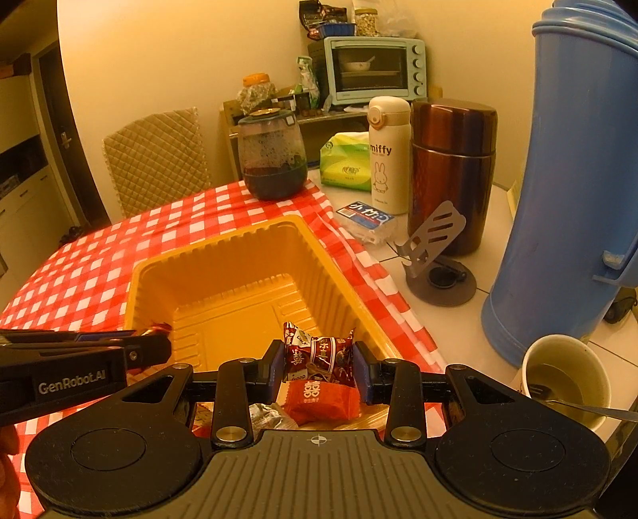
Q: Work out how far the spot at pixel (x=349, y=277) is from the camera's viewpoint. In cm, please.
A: 34.9 centimeters.
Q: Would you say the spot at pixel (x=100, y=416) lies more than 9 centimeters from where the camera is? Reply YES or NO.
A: NO.
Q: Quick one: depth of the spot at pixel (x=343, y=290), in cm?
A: 25.0 centimeters.
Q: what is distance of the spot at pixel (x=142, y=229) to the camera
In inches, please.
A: 21.4 inches.
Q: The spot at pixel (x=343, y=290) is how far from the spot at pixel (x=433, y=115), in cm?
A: 22.5 centimeters.
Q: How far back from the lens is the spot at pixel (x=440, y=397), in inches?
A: 3.3 inches.
